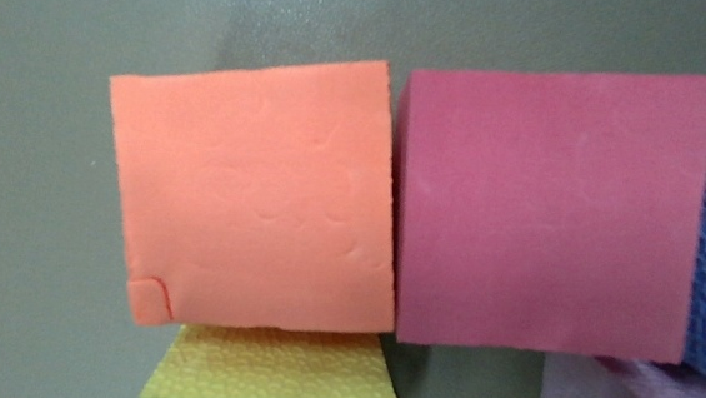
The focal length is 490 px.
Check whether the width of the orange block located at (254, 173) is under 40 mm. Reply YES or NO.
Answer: NO
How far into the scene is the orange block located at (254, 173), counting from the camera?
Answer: 10.6 cm
